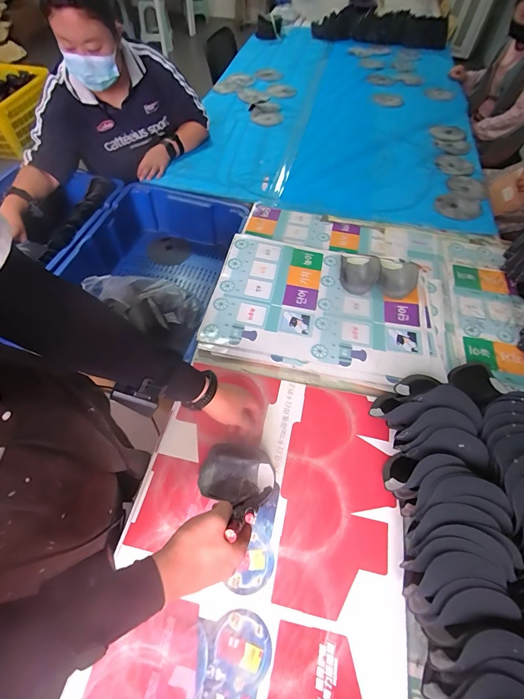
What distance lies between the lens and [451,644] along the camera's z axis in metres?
0.465

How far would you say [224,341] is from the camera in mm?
765

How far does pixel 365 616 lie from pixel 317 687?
0.369 feet

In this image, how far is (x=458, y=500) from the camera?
1.700ft

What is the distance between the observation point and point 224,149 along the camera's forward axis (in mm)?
1319

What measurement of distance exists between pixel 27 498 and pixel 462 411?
0.666m

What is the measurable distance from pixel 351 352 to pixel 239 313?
28.9 centimetres

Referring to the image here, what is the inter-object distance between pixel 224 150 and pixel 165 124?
235 millimetres

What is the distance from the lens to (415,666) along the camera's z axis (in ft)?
1.592

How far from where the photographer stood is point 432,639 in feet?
1.556

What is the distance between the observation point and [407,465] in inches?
23.84

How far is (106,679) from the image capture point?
0.459m

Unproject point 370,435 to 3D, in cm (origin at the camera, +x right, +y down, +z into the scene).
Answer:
(22.0, 17.4, 66.2)

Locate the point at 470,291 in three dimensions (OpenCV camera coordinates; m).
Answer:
(0.593, -0.166, 0.931)

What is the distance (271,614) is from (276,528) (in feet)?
0.382

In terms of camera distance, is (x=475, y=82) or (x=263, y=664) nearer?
(x=263, y=664)

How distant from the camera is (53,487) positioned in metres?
0.365

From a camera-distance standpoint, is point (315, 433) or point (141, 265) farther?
point (141, 265)

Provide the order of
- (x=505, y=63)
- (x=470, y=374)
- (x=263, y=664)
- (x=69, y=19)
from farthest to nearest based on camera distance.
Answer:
(x=505, y=63)
(x=69, y=19)
(x=470, y=374)
(x=263, y=664)

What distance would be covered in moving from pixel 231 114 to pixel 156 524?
1638 mm

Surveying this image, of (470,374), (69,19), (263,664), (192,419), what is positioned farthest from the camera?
(69,19)

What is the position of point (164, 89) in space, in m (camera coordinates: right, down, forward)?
(-0.354, -0.942, 1.188)

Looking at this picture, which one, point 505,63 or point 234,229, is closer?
point 234,229
